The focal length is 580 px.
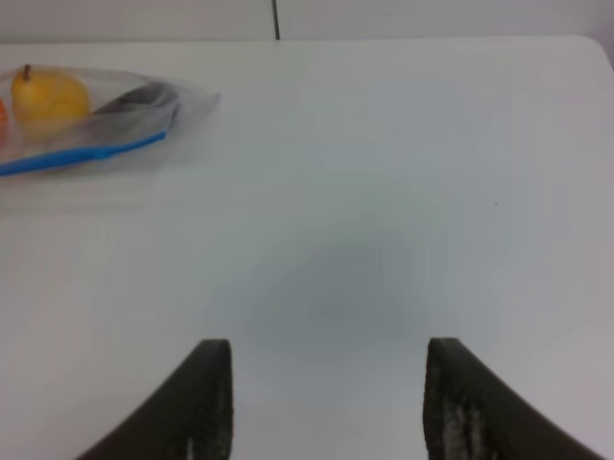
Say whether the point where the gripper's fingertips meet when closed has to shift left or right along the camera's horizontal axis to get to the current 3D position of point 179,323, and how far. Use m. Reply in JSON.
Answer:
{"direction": "left", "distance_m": 0.096}

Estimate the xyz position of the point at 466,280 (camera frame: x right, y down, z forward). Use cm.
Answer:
(11.8, 3.7, 43.8)

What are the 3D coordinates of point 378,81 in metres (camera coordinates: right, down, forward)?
(0.073, -0.158, 0.618)

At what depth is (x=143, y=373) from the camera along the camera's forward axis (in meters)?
0.402

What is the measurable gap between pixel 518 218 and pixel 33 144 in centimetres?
43.1

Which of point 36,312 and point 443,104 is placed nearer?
point 36,312

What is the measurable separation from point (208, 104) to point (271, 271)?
0.761 feet

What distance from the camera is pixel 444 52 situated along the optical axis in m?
0.651

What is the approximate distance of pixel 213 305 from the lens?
17.11 inches

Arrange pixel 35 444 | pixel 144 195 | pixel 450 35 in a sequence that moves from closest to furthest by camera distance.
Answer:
pixel 35 444
pixel 144 195
pixel 450 35

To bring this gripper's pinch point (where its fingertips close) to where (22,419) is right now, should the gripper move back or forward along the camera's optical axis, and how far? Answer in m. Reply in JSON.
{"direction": "back", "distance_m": 0.033}

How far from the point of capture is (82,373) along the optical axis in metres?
0.101

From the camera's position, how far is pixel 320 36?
0.676 meters

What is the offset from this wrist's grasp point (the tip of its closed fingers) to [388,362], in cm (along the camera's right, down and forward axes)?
(5.1, 5.9, 27.5)

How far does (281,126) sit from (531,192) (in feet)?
0.784

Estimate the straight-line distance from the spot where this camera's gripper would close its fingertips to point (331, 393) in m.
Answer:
0.273

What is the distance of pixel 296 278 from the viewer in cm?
44.7

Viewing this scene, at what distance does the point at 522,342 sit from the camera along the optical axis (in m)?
0.400

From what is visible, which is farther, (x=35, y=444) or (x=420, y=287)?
(x=420, y=287)

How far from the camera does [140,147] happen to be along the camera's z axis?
56.0 cm

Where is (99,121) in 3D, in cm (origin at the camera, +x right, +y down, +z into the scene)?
(-19.5, -10.2, 54.7)

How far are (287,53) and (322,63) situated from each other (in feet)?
0.150

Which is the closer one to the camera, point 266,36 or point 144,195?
point 144,195

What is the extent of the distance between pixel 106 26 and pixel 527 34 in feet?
1.572

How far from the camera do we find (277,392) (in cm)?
38.4

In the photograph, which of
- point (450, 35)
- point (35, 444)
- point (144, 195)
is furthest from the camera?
point (450, 35)

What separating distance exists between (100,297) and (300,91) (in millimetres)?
297
